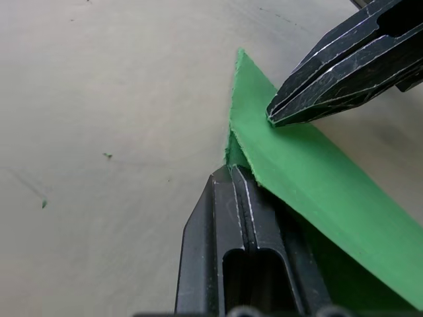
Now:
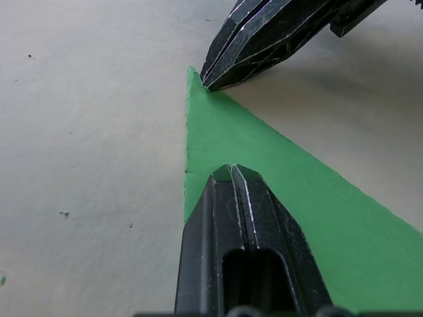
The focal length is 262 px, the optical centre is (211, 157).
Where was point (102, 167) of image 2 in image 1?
[147, 121]
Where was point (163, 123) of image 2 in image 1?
[209, 94]
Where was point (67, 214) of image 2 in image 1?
[110, 156]
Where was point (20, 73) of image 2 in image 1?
[76, 14]
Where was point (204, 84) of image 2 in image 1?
moved
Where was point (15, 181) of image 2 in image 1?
[62, 115]
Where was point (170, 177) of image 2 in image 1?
[210, 144]
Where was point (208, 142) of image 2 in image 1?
[249, 121]
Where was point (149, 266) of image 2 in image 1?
[182, 219]
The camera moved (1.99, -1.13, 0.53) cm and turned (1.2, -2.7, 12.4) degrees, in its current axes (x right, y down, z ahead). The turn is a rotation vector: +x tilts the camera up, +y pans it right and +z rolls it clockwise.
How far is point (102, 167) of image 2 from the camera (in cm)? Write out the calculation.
Same point in image 1: (147, 121)
Lens distortion: small
Without the rotation = (147, 121) rotated by (-1.2, 2.7, -12.4) degrees = (154, 140)
Disparity in x = 154 - 102 = 52 px
Pixels from centre = 154 - 211 = -57 px
Depth = (focal length · move right - pixels from centre · move ahead) / disparity = (262 · 1.99 - (-57) · 0.53) / 52 = (521.38 - (-30.21)) / 52 = 551.59 / 52 = 10.6 cm
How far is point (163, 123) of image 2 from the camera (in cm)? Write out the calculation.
Same point in image 1: (209, 94)
Lens distortion: small
Without the rotation = (209, 94) rotated by (-1.2, 2.7, -12.4) degrees = (208, 100)
Disparity in x = 208 - 163 = 45 px
Pixels from centre = 208 - 211 = -3 px
Depth = (focal length · move right - pixels from centre · move ahead) / disparity = (262 · 1.99 - (-3) · 0.53) / 45 = (521.38 - (-1.59)) / 45 = 522.97 / 45 = 11.6 cm
